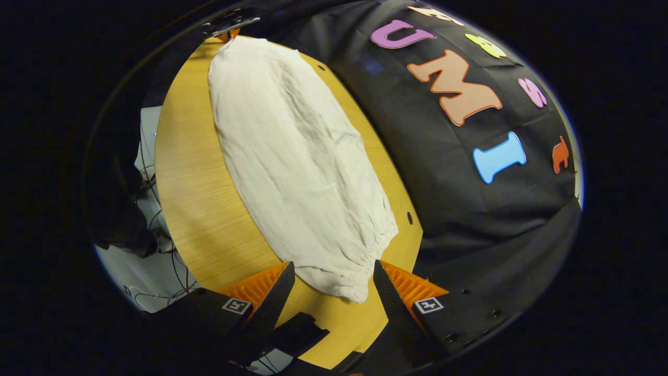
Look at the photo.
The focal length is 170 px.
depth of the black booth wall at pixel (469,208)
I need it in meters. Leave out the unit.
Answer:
0.56
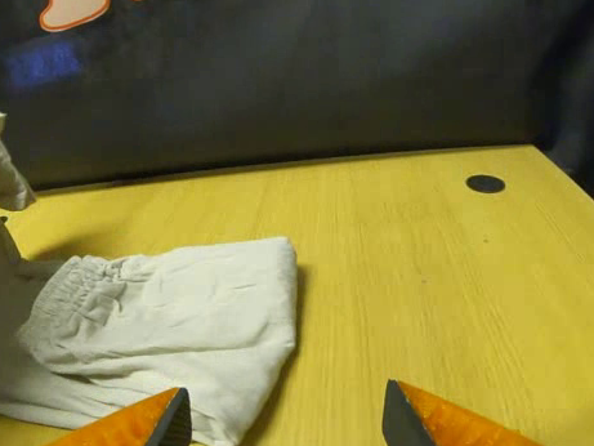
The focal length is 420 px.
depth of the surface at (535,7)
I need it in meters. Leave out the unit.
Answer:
0.48
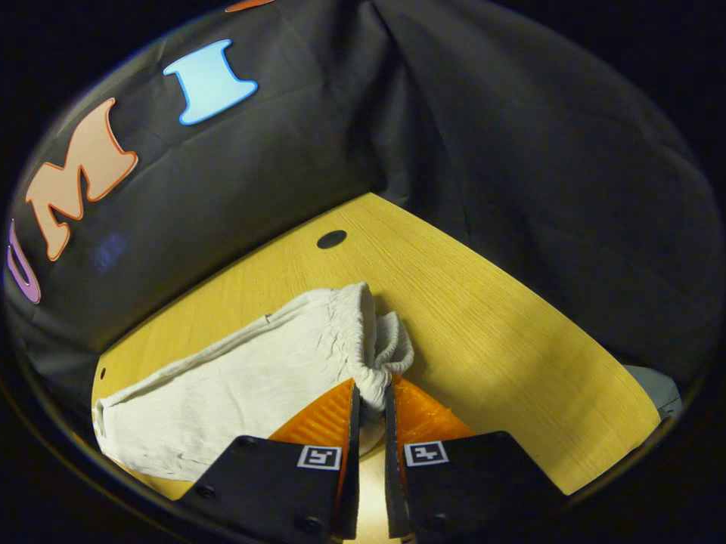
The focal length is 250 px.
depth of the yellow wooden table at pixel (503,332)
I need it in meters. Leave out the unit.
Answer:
0.19
